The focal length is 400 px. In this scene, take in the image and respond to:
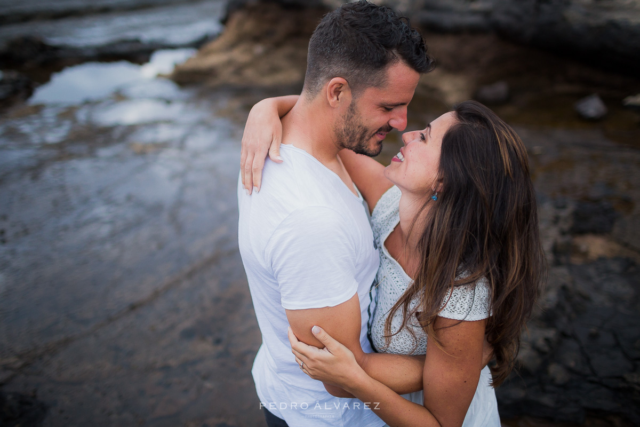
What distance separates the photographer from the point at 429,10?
750 centimetres

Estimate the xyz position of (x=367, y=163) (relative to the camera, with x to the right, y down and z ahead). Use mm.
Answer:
(244, -258, 2035)

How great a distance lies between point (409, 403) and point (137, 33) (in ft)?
45.3

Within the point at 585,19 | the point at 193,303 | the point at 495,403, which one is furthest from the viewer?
the point at 585,19

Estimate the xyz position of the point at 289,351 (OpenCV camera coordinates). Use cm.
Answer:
(-12, 53, 154)

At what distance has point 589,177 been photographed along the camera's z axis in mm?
4418

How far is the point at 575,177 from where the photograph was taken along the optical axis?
4457 mm

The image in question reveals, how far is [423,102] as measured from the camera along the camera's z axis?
22.9 ft

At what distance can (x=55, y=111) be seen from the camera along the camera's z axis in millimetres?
6797

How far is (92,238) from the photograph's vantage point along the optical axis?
3971 millimetres

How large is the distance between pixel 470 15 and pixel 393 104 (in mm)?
6741

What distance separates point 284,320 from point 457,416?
707 millimetres

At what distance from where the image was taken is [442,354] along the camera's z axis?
4.46 ft

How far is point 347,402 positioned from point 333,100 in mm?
1181

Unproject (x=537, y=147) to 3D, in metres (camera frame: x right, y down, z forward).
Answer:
(2.83, -0.86, 5.18)

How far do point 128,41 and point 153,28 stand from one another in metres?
2.77

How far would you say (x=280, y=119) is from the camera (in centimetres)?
178

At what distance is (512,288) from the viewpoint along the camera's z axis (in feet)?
4.66

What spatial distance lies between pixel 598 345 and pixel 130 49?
11.5 metres

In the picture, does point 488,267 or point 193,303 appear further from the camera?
point 193,303

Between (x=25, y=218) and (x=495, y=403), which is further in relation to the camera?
(x=25, y=218)

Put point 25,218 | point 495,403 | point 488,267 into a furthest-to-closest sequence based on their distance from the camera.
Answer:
point 25,218
point 495,403
point 488,267

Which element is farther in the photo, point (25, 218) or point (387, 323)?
point (25, 218)
